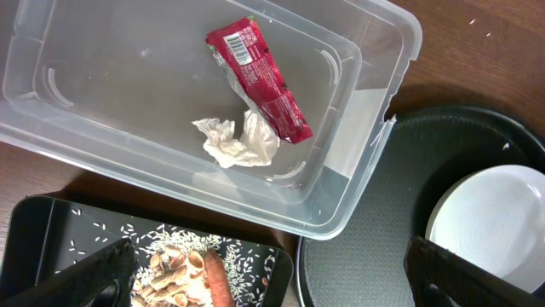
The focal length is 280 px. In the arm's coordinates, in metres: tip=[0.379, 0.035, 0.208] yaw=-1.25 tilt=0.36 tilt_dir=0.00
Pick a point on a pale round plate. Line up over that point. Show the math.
Pale round plate: pixel (487, 220)
Where the gripper would land: (250, 166)
Error right in the image ≈ 0.307 m
Error up in the image ≈ -0.080 m
Image right, in the arm's axes = (cos(yaw), sin(yaw)) = (cos(-1.25), sin(-1.25)) = (0.315, -0.949)
Image up, in the arm's axes = (-sin(yaw), cos(yaw)) = (0.949, 0.315)
Move = error right * image right + error up * image up = 0.307 * (0.315, -0.949) + (-0.080) * (0.949, 0.315) = (0.021, -0.317) m
New position = tip + move = (0.379, 0.035) + (0.021, -0.317) = (0.400, -0.282) m
Length of the move = sqrt(0.021^2 + (-0.317)^2) = 0.318 m
Lined up already (within 0.02 m)? 0.318 >= 0.02, so no
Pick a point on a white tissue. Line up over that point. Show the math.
White tissue: pixel (249, 153)
Where the gripper would land: (250, 166)
Error right in the image ≈ -0.001 m
Error up in the image ≈ 0.014 m
Image right, in the arm's axes = (cos(yaw), sin(yaw)) = (cos(-1.25), sin(-1.25)) = (0.315, -0.949)
Image up, in the arm's axes = (-sin(yaw), cos(yaw)) = (0.949, 0.315)
Move = error right * image right + error up * image up = -0.001 * (0.315, -0.949) + 0.014 * (0.949, 0.315) = (0.013, 0.005) m
New position = tip + move = (0.379, 0.035) + (0.013, 0.005) = (0.392, 0.040) m
Length of the move = sqrt(0.013^2 + 0.005^2) = 0.014 m
Lined up already (within 0.02 m)? 0.014 < 0.02, so yes
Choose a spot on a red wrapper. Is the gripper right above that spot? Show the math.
Red wrapper: pixel (237, 43)
Where the gripper would land: (250, 166)
Error right in the image ≈ -0.012 m
Error up in the image ≈ 0.120 m
Image right, in the arm's axes = (cos(yaw), sin(yaw)) = (cos(-1.25), sin(-1.25)) = (0.315, -0.949)
Image up, in the arm's axes = (-sin(yaw), cos(yaw)) = (0.949, 0.315)
Move = error right * image right + error up * image up = -0.012 * (0.315, -0.949) + 0.120 * (0.949, 0.315) = (0.110, 0.049) m
New position = tip + move = (0.379, 0.035) + (0.110, 0.049) = (0.489, 0.084) m
Length of the move = sqrt(0.110^2 + 0.049^2) = 0.120 m
Lined up (within 0.02 m)? 0.120 >= 0.02, so no
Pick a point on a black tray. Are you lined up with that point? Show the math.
Black tray: pixel (48, 224)
Where the gripper would land: (250, 166)
Error right in the image ≈ -0.211 m
Error up in the image ≈ -0.064 m
Image right, in the arm's axes = (cos(yaw), sin(yaw)) = (cos(-1.25), sin(-1.25)) = (0.315, -0.949)
Image up, in the arm's axes = (-sin(yaw), cos(yaw)) = (0.949, 0.315)
Move = error right * image right + error up * image up = -0.211 * (0.315, -0.949) + (-0.064) * (0.949, 0.315) = (-0.127, 0.180) m
New position = tip + move = (0.379, 0.035) + (-0.127, 0.180) = (0.252, 0.215) m
Length of the move = sqrt((-0.127)^2 + 0.180^2) = 0.220 m
Lined up (within 0.02 m)? 0.220 >= 0.02, so no
